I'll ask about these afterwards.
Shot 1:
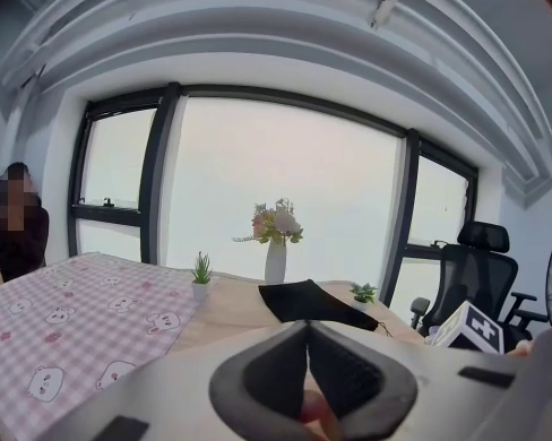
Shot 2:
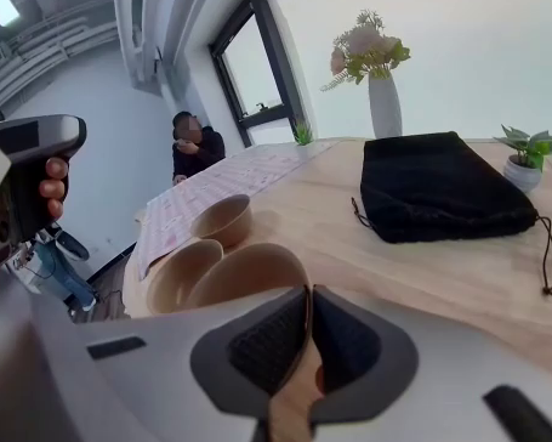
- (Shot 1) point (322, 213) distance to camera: 107.2 centimeters.
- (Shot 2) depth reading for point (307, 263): 22.4 centimeters.
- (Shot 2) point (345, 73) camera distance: 31.9 centimeters.
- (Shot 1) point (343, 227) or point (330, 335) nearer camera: Point (330, 335).
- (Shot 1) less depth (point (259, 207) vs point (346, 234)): Point (259, 207).
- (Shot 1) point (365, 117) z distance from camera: 97.9 centimeters.
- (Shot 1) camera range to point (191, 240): 109.3 centimeters.
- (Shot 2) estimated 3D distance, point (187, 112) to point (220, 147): 44.6 centimeters.
